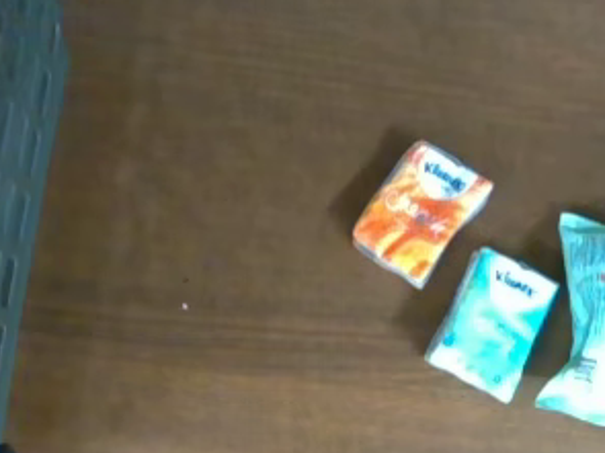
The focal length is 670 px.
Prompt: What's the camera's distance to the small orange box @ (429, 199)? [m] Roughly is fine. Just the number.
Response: 0.40

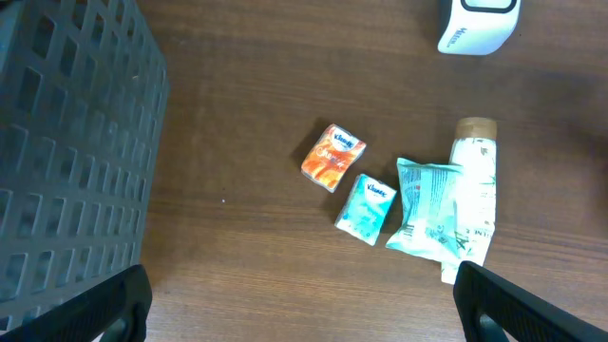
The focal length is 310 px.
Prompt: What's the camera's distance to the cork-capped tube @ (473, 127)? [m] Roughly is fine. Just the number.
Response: 0.39

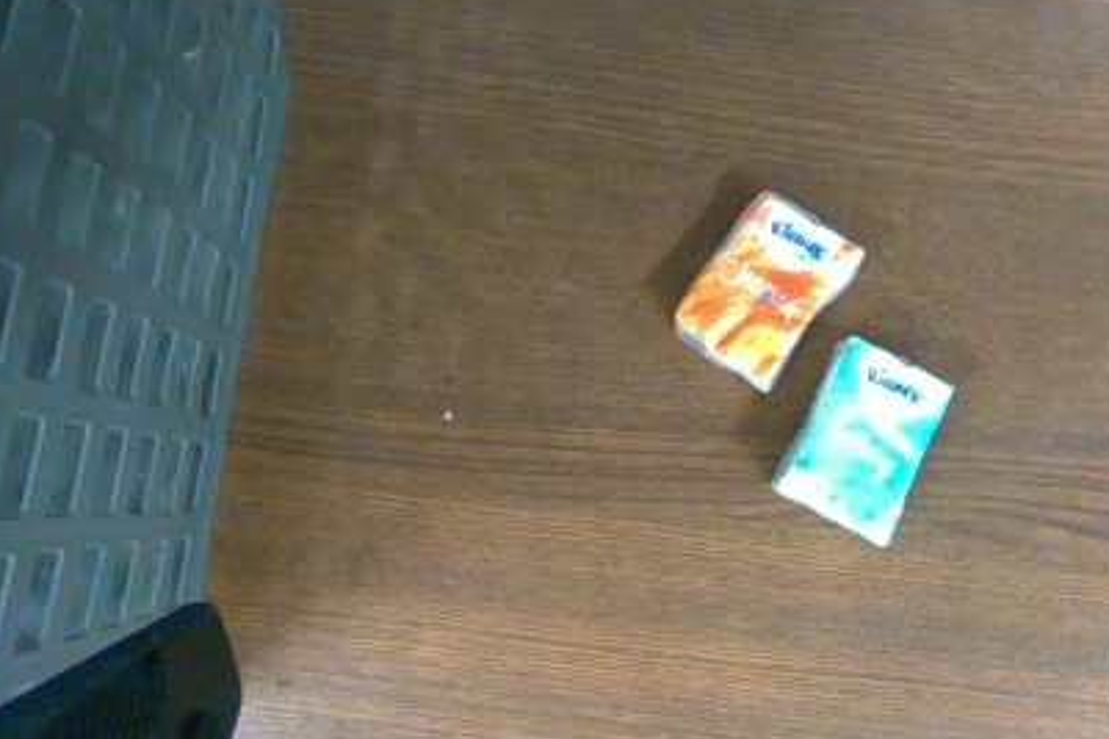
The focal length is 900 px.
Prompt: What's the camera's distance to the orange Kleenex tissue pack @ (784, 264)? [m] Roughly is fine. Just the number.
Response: 0.40

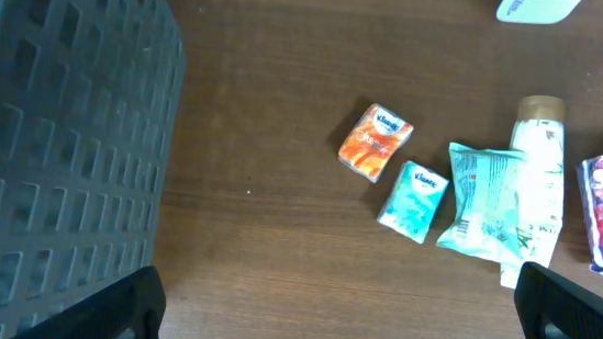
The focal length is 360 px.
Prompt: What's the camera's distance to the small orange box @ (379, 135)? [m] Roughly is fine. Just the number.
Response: 0.40

